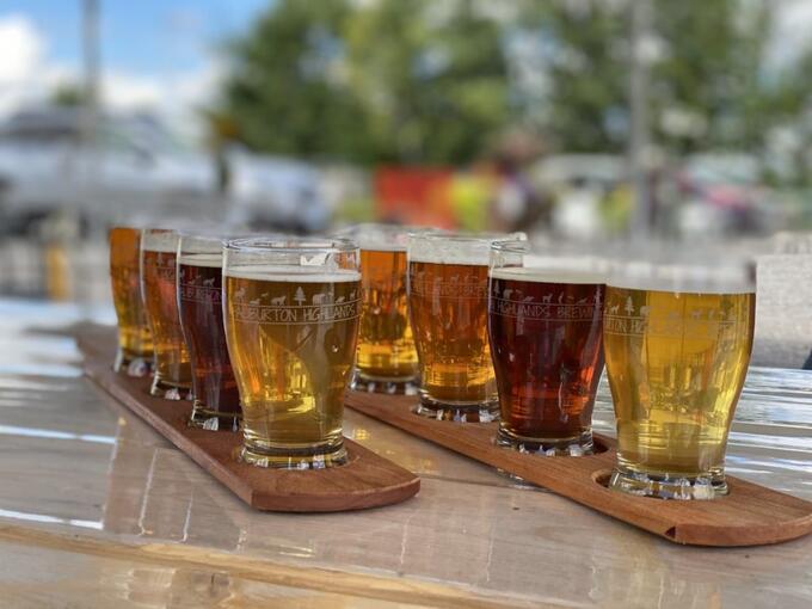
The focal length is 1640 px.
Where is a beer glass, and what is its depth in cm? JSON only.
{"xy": [677, 371], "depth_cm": 77.1}
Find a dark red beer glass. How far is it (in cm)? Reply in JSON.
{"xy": [546, 348], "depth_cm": 83.7}
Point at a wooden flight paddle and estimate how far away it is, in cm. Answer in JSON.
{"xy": [223, 449], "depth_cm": 84.4}
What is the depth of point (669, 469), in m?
0.78
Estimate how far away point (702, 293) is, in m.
0.77
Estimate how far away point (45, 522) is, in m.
0.76
